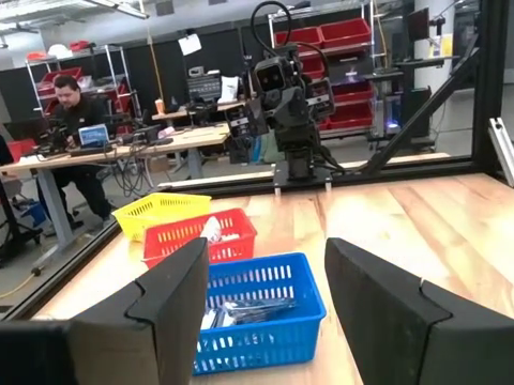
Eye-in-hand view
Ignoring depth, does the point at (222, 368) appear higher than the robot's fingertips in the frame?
no
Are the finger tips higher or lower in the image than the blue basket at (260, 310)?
higher
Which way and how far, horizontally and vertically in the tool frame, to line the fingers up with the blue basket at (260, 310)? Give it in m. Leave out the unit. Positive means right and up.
0.014, -0.183
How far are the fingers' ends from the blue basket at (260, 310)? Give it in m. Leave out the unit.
0.275
